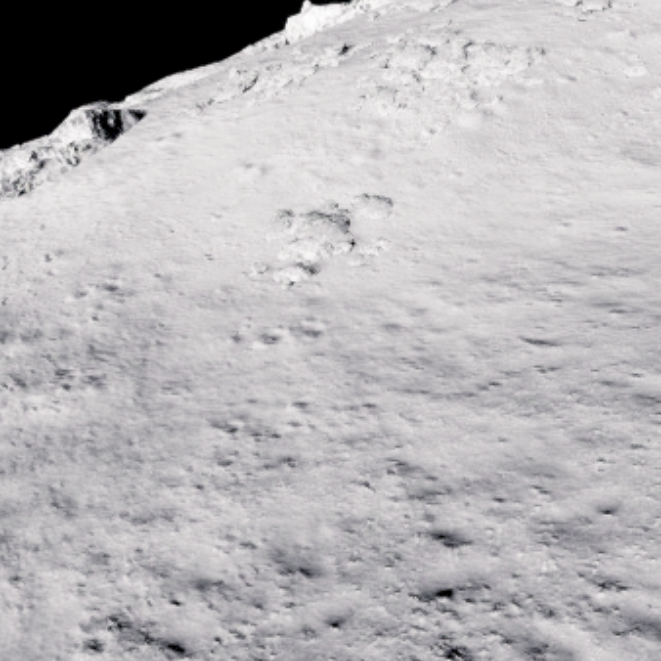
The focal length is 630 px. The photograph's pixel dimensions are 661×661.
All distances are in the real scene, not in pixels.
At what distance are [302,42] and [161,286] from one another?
2744cm

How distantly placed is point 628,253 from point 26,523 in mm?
15132

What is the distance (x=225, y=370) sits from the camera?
52.1 ft

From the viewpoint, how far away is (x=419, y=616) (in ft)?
25.2

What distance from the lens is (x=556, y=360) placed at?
12369mm

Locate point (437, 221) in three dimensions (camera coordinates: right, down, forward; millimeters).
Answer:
(3483, -3373, 20296)

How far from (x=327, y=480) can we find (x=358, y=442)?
43.1 inches

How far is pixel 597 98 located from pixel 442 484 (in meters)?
19.5

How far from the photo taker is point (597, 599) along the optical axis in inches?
281

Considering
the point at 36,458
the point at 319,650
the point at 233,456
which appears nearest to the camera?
the point at 319,650

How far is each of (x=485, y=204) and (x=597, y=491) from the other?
43.4 feet

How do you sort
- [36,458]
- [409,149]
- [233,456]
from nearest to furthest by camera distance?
[233,456] → [36,458] → [409,149]

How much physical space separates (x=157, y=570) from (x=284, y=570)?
7.37 ft

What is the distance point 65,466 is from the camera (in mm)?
13724

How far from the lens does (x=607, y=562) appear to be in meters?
7.61

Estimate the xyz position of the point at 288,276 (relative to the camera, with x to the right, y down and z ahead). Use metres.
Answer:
(-1.18, -1.51, 19.26)

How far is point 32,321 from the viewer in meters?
21.3

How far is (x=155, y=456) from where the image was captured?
520 inches

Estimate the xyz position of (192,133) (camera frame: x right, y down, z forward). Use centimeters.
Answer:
(-665, -950, 3309)

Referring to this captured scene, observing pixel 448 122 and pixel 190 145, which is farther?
pixel 190 145

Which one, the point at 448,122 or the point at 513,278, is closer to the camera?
the point at 513,278

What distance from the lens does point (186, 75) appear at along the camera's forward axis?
1814 inches
